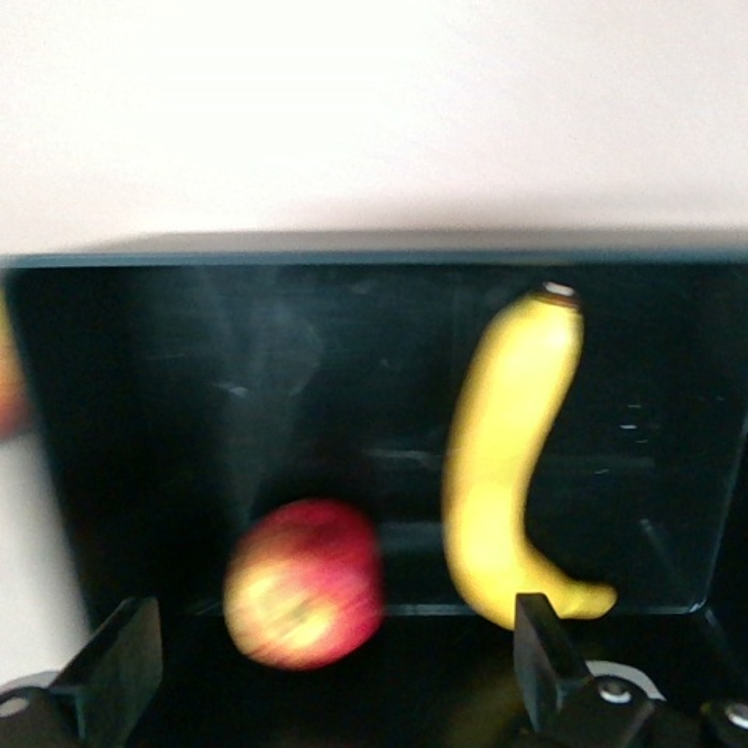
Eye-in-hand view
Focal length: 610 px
- In this image, how far are the gripper's fingertips from the apple at (x=304, y=583)?
- 4.7 inches
